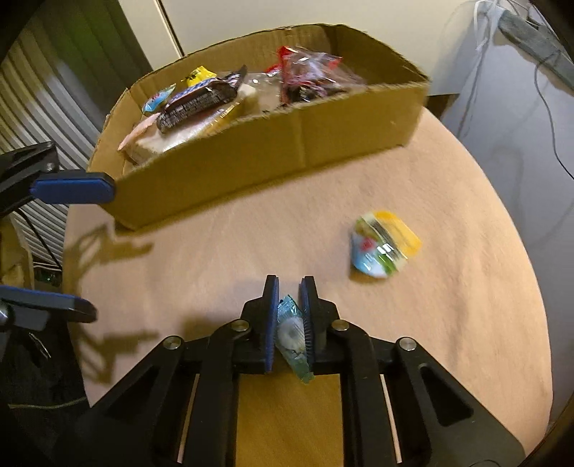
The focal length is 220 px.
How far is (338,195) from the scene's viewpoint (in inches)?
5.70

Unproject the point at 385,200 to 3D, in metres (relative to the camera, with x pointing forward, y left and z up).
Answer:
(0.139, -0.065, 0.018)

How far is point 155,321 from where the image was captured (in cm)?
12.2

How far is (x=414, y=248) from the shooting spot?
10.7 cm

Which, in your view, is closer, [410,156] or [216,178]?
[216,178]

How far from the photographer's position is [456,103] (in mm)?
410

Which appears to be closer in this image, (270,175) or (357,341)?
(357,341)

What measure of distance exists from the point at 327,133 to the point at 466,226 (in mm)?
118

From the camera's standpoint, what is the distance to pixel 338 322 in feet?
0.260

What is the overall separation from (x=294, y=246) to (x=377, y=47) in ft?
0.627

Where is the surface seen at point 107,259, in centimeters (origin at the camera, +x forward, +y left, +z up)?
(14.7, 16.0, -2.8)

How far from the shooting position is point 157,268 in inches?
5.44

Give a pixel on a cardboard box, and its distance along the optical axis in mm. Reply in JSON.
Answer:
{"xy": [273, 158], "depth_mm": 130}

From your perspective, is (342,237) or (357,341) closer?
(357,341)

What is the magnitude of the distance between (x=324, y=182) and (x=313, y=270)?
6.2 cm

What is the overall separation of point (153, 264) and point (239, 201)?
0.081m

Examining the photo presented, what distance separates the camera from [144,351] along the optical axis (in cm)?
11.3

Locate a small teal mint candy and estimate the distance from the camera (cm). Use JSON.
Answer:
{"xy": [291, 332], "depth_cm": 10.0}

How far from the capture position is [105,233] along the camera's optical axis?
159mm
